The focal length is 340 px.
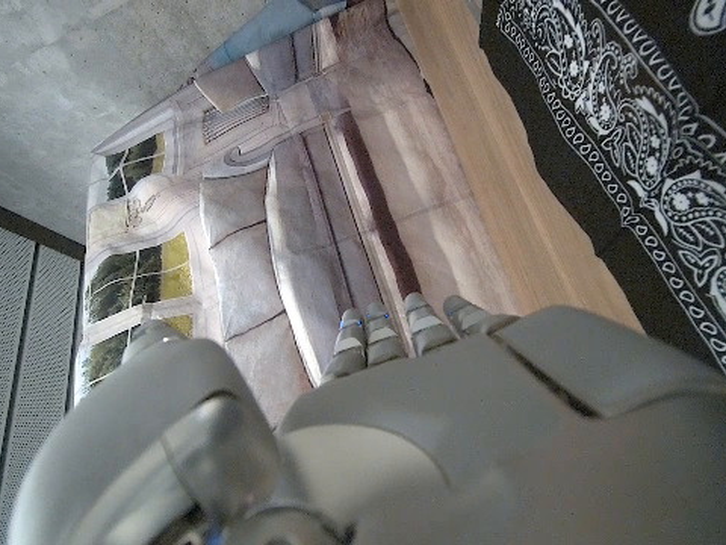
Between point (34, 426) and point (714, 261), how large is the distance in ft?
5.560

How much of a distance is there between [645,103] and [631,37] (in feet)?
0.120

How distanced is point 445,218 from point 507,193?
15.7 centimetres

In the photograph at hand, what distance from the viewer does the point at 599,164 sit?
28.3cm

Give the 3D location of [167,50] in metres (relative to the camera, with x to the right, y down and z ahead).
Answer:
(-0.551, -0.570, 0.901)

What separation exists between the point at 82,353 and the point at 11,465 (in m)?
0.819

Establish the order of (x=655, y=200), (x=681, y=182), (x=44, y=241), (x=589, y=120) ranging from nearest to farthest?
(x=681, y=182) → (x=655, y=200) → (x=589, y=120) → (x=44, y=241)

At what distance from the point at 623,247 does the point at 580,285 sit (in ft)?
0.284

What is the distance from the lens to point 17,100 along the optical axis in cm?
89.0

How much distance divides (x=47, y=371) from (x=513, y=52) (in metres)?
1.661

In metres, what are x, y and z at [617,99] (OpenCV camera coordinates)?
(0.168, -0.106, 0.247)

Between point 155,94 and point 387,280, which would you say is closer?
point 387,280

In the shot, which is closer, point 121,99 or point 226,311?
point 226,311

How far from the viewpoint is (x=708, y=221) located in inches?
8.28

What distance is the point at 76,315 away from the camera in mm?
1300

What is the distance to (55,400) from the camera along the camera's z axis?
114.6 centimetres

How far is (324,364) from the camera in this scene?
53.6 cm

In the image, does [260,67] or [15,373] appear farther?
[15,373]

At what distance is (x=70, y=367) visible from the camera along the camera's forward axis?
1223 millimetres

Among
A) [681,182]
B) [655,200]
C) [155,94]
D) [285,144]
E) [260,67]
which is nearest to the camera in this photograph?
[681,182]

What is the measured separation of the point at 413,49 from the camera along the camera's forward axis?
0.786 meters

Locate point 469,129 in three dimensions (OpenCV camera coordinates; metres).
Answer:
(0.165, -0.208, 0.561)

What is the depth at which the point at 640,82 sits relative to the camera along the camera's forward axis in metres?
0.223
